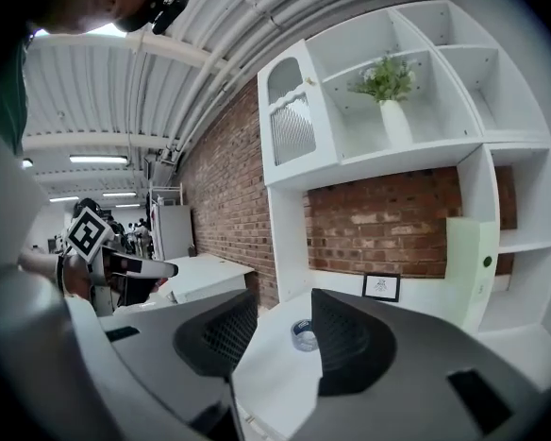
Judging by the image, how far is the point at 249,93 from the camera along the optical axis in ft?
3.798

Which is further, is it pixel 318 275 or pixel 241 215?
pixel 241 215

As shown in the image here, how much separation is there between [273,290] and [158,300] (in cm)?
179.2

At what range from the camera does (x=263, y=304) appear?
3.910ft

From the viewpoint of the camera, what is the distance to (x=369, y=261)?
1.986 feet

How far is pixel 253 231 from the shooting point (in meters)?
1.192

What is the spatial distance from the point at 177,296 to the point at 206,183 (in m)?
1.544

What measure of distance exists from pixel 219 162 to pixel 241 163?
0.489 m

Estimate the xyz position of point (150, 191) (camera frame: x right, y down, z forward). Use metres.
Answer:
(-2.404, -0.555, 2.234)

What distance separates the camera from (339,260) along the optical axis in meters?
0.712

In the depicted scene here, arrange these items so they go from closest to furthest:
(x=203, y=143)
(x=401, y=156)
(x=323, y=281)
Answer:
(x=401, y=156) → (x=323, y=281) → (x=203, y=143)

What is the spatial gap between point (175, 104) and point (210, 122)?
2.276 feet

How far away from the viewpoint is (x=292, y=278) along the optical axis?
25.37 inches

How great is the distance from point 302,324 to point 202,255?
186.0 centimetres

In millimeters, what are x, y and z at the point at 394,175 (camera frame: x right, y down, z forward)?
(524, -201, 499)

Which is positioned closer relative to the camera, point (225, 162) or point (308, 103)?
point (308, 103)

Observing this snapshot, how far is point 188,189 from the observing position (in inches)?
101.05

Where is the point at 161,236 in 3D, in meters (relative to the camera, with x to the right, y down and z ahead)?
(-1.789, 0.252, 1.921)

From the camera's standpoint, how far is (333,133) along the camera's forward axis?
366 mm

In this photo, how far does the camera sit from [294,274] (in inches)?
26.09

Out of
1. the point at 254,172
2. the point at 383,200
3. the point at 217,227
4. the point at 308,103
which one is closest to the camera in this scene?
the point at 308,103

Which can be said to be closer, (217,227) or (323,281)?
(323,281)

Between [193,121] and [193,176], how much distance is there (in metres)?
0.952
